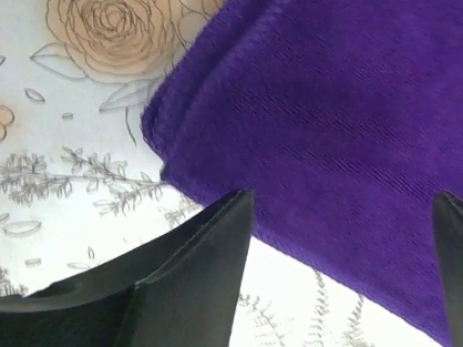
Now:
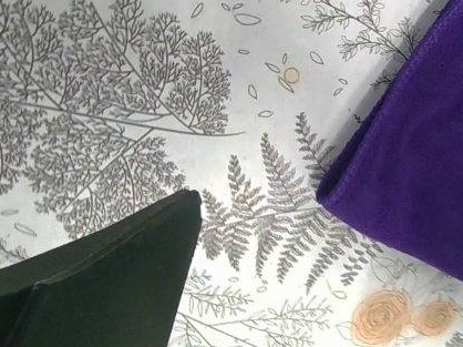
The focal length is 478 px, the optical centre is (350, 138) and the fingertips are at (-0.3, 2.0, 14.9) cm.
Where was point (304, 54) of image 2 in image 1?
[116, 242]
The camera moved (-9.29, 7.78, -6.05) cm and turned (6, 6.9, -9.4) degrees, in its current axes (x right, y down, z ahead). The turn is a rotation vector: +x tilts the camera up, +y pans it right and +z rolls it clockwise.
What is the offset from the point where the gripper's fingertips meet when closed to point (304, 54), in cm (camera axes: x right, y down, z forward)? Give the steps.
Same point in image 1: (116, 242)
Lens distortion: small
Corrected for the turn = (116, 242) rotated by (-6, -6.9, 9.4) degrees = (12, 256)
Parallax in x = 12 - 304 = -292 px
Pixels from centre = 12 - 350 = -338 px
Depth = (focal length * move right - pixels from centre * move ahead) / parallax = (478 * (-9.29) - (-338) * (-6.05)) / (-292) = (-4440.62 - 2044.9) / (-292) = -6485.52 / (-292) = 22.2 cm
Right of the camera = (x - centre x) * depth / focal length = (304 - 350) * 22.2 / 478 = -2.1 cm
Down from the camera = (y - centre y) * depth / focal length = (54 - 138) * 22.2 / 478 = -3.9 cm
Offset = (right, down, depth) - fingertips = (-2.1, -3.9, 22.2) - (-0.3, 2.0, 14.9) = (-1.8, -5.9, 7.3) cm
Between the fingers? no
